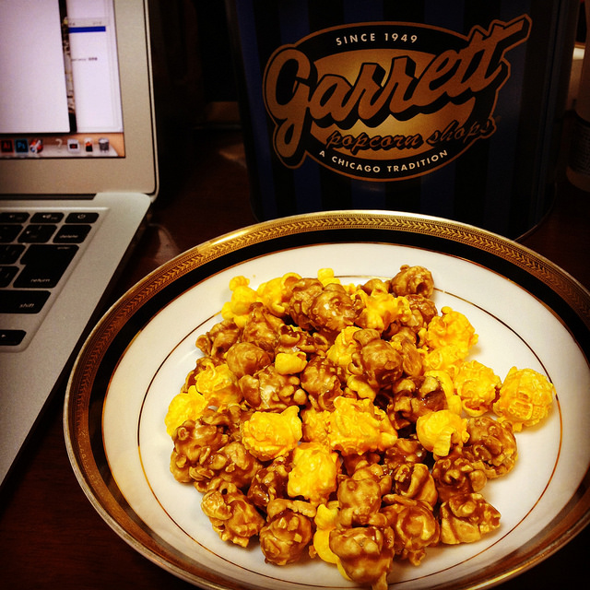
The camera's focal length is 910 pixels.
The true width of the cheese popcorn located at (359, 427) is 2.4 centimetres.
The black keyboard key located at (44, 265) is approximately 2.1 centimetres in width.
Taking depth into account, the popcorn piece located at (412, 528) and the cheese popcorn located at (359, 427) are 4.0 centimetres apart.
